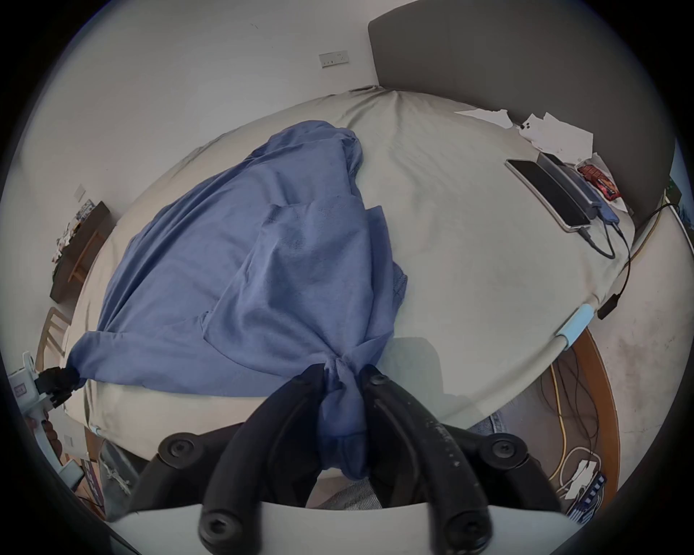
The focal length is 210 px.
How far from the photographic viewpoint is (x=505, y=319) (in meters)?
0.122

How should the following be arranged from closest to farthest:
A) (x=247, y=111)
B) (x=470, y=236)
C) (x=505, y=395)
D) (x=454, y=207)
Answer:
(x=505, y=395) < (x=470, y=236) < (x=454, y=207) < (x=247, y=111)

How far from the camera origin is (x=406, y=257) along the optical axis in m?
0.168

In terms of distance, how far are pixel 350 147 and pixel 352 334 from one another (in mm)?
310

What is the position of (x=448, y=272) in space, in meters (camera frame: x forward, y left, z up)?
(0.153, -0.082, 0.004)

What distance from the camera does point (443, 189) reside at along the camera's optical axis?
21.1 cm

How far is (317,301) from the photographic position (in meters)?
0.141

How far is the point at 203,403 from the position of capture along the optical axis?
12.7 centimetres

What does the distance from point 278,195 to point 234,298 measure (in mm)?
150

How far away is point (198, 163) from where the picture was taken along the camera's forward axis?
61.8cm

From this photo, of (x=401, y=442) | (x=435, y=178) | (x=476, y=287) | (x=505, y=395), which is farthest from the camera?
(x=435, y=178)

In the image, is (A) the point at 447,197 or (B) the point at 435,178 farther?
(B) the point at 435,178

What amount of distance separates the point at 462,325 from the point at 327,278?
0.337 feet

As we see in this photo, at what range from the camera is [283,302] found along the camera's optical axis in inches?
5.49

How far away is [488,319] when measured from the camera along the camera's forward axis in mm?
126

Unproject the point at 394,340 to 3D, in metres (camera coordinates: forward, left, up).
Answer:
(0.132, -0.032, -0.042)

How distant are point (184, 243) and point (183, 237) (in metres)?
0.025

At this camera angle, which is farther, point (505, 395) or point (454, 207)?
point (454, 207)

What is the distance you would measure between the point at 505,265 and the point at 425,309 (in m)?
0.089

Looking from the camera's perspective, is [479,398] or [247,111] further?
[247,111]

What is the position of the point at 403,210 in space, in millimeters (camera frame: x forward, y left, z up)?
(201, -59, 71)

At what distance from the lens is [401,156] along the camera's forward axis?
0.271 meters

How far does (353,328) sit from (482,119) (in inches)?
25.12
